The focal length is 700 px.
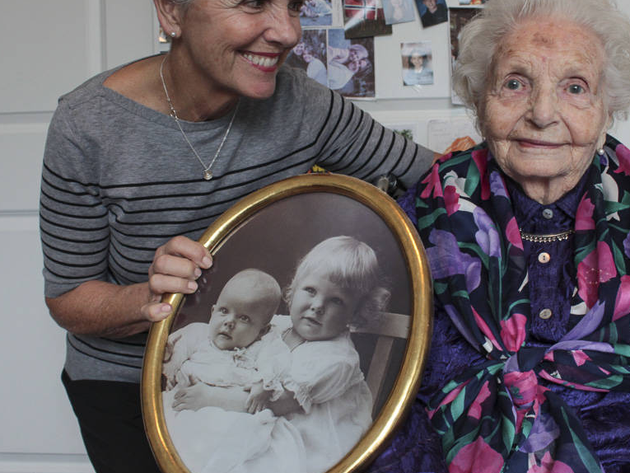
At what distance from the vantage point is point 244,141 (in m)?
1.35

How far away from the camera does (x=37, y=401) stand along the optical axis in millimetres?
2127

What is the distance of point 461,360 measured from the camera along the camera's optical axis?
1.16 meters

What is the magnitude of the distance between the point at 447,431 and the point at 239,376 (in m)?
0.34

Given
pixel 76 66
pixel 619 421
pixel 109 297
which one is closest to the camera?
pixel 619 421

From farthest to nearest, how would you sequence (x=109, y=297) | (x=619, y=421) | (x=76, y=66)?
(x=76, y=66) → (x=109, y=297) → (x=619, y=421)

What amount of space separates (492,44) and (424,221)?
1.10 ft

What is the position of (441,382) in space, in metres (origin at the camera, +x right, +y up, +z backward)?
(0.21, -0.24, -1.16)

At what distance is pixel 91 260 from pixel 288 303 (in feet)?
1.66

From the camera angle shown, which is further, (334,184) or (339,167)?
(339,167)

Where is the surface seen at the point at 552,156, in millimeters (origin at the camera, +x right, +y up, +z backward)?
(385, 129, -1111)

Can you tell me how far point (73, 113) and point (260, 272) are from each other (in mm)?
506

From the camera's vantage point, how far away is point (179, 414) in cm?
107

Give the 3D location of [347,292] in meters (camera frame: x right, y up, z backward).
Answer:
(0.05, -0.08, -1.02)

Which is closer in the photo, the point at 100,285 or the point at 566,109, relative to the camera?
the point at 566,109

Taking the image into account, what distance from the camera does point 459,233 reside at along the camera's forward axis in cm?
118

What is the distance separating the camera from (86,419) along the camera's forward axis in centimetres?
146

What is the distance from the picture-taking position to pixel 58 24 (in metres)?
2.00

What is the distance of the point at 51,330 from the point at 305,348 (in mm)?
1310

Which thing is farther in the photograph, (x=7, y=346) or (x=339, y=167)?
(x=7, y=346)

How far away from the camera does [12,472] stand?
7.10 ft

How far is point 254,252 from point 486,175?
17.6 inches

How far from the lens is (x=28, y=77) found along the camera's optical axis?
2038mm
